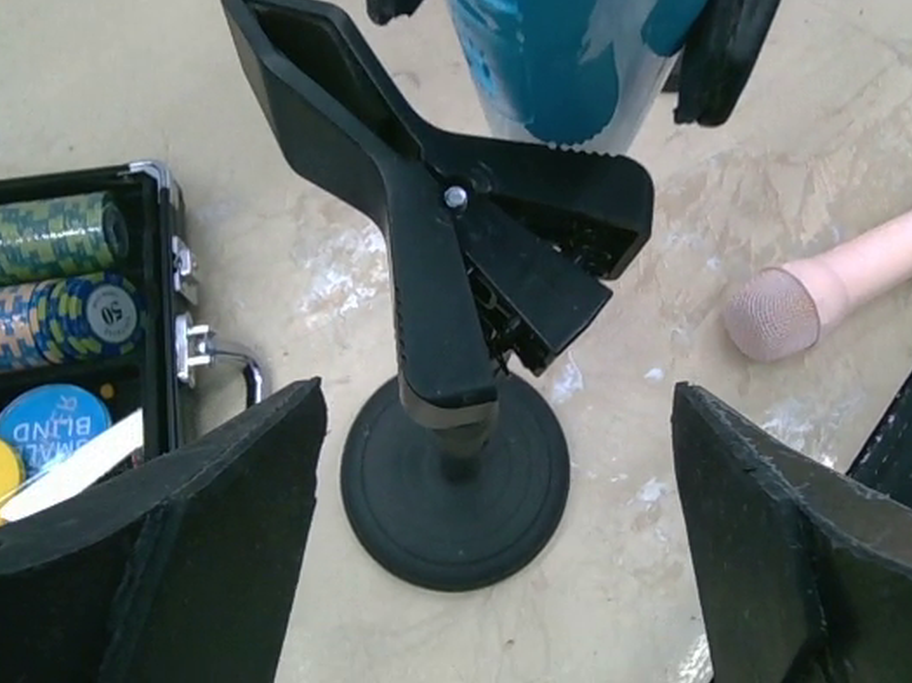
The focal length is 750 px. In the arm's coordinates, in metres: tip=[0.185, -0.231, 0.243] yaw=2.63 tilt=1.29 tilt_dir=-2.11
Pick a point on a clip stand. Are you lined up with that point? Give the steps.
Clip stand: at (513, 219)
Going straight down, the gripper lands at: (497, 396)
Gap right in the picture ≈ 0.000 m
Gap up in the picture ≈ 0.015 m
Picture right, in the arm's axes = (cos(yaw), sin(yaw)) = (cos(2.63), sin(2.63)) = (-0.872, 0.490)
Picture up, in the arm's axes = (-sin(yaw), cos(yaw)) = (-0.490, -0.872)
Move = gap right × picture right + gap up × picture up = 0.000 × (-0.872, 0.490) + 0.015 × (-0.490, -0.872) = (-0.007, -0.013) m
Target = tip + move = (0.185, -0.231) + (-0.007, -0.013) = (0.178, -0.244) m
Distance to move = √((-0.007)² + (-0.013)²) = 0.015 m
Lined up (within 0.02 m)? 0.015 < 0.02, so yes
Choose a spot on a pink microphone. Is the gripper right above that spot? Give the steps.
Pink microphone: at (794, 301)
Going straight down, the gripper lands at: (497, 396)
Gap right in the picture ≈ 0.156 m
Gap up in the picture ≈ 0.106 m
Picture right, in the arm's axes = (cos(yaw), sin(yaw)) = (cos(2.63), sin(2.63)) = (-0.872, 0.490)
Picture up, in the arm's axes = (-sin(yaw), cos(yaw)) = (-0.490, -0.872)
Move = gap right × picture right + gap up × picture up = 0.156 × (-0.872, 0.490) + 0.106 × (-0.490, -0.872) = (-0.188, -0.016) m
Target = tip + move = (0.185, -0.231) + (-0.188, -0.016) = (-0.003, -0.247) m
Distance to move = √((-0.188)² + (-0.016)²) = 0.189 m
Lined up (within 0.02 m)? 0.189 ≥ 0.02, so no
